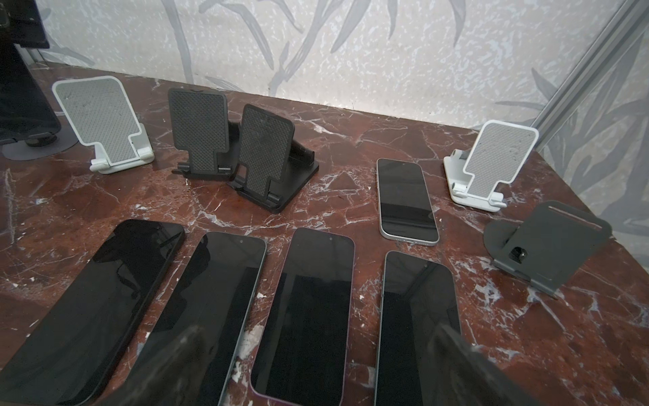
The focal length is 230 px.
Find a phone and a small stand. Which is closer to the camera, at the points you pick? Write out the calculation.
Phone: at (59, 369), depth ≈ 16.5 cm
Small stand: at (539, 251), depth ≈ 23.9 cm
Comparison: 16.5 < 23.9
Answer: phone
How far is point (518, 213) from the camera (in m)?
0.33
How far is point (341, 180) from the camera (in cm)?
34.1
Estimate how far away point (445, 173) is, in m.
0.38
